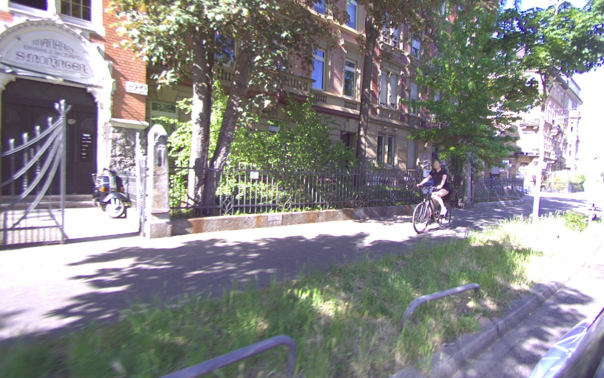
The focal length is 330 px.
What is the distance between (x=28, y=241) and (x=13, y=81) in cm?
602

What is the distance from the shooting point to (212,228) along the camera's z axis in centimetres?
654

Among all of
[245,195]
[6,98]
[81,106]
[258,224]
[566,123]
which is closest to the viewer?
[258,224]

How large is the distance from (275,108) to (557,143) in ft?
182

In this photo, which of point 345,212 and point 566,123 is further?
point 566,123

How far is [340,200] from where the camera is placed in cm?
897

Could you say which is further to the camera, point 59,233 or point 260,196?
point 260,196

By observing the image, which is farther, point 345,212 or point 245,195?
point 345,212

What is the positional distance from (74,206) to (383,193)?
8881 millimetres

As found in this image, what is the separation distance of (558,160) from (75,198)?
5702 cm

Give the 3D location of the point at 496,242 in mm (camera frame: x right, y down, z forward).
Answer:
(3988, 1045, 6725)

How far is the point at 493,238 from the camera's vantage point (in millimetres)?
7027

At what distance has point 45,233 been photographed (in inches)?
221

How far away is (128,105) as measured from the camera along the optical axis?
31.9 feet

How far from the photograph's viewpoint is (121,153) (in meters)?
9.51

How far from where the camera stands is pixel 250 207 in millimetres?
7316

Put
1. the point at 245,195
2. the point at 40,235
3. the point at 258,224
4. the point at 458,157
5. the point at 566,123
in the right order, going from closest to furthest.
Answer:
the point at 40,235 < the point at 258,224 < the point at 245,195 < the point at 458,157 < the point at 566,123

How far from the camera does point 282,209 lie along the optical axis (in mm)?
7816

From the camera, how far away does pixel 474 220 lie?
991 centimetres

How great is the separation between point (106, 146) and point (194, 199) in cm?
494

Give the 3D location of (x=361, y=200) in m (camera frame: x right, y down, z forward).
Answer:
(1.81, 0.32, 9.94)

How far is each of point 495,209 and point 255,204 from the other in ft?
34.5

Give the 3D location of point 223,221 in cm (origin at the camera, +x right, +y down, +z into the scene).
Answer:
(-160, 64, 669)
